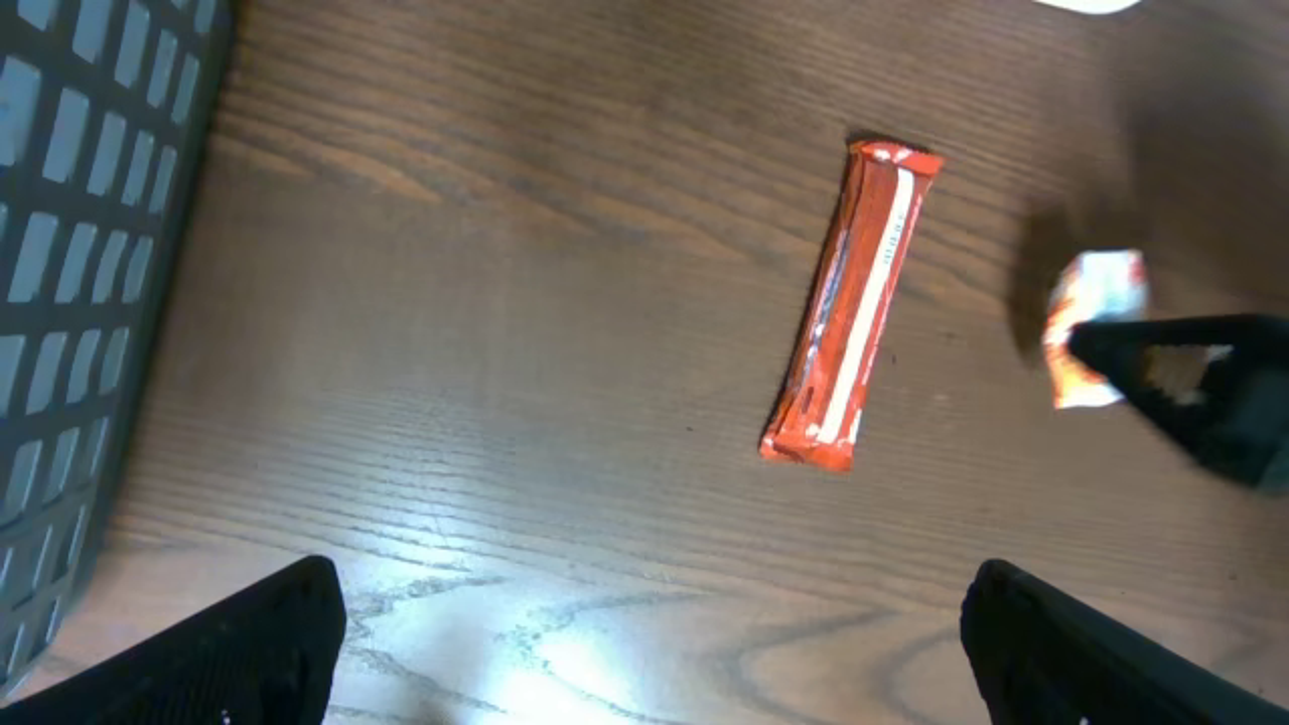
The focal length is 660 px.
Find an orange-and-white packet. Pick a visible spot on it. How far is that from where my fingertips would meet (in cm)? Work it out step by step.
Where the fingertips would meet: pixel (641, 595), depth ≈ 9.5 cm
Orange-and-white packet: pixel (812, 429), depth ≈ 34.9 cm
Ahead = object depth - fingertip depth = 34.9 - 9.5 = 25.4 cm
Right of the fingertips ≈ 8.9 cm
Down from the fingertips ≈ 0.1 cm
Total distance = √(ahead² + right² + down²) = √(25.4² + 8.9² + 0.1²) = 26.9 cm
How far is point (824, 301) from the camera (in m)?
0.348
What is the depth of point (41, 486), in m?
0.237
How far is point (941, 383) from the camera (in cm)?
38.1
